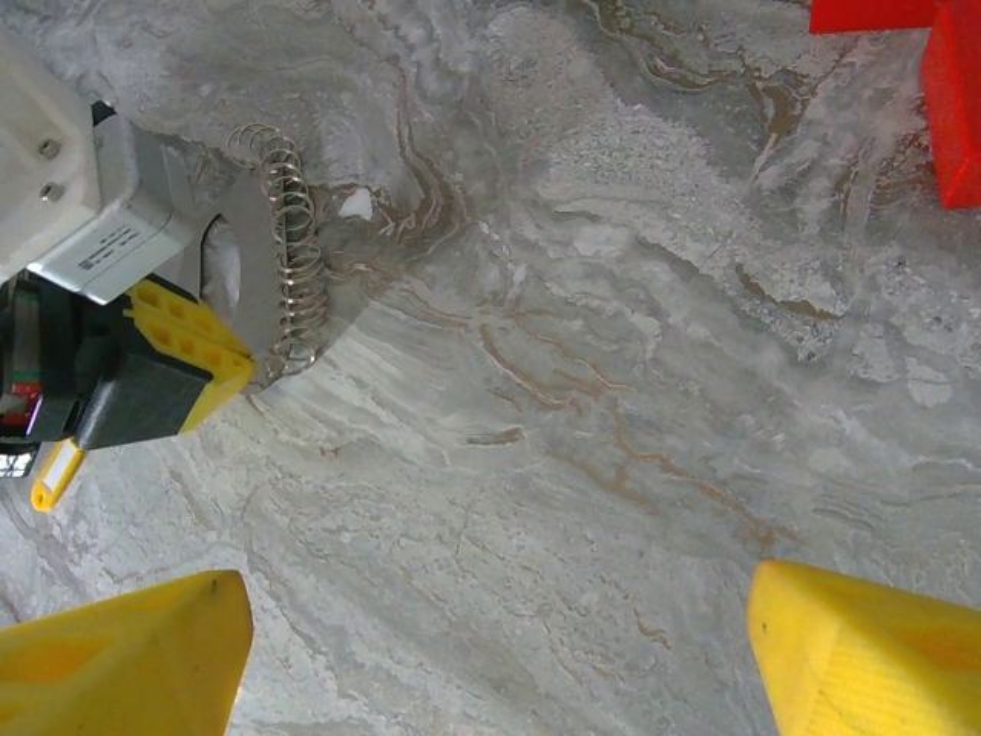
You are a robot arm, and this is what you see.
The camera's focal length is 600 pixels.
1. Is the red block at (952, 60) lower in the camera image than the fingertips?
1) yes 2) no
2)
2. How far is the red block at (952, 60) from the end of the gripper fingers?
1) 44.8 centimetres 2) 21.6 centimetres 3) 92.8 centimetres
2)
